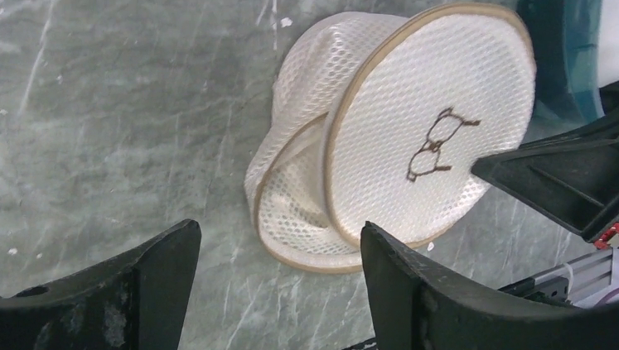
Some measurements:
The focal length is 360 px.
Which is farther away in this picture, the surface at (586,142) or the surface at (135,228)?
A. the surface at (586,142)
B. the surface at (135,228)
A
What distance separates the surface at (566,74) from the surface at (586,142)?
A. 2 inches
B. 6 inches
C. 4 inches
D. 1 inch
B
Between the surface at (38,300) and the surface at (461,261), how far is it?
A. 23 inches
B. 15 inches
B
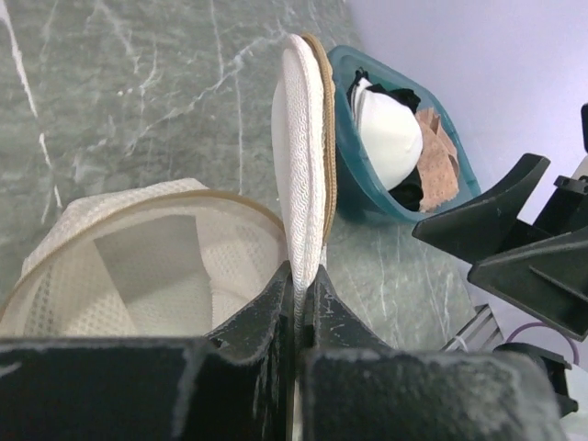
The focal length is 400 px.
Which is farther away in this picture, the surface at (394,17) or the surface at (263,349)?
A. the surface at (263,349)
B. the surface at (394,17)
B
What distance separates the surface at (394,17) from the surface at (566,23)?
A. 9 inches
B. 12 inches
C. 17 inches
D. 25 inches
B
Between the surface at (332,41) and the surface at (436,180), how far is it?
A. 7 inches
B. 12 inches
B
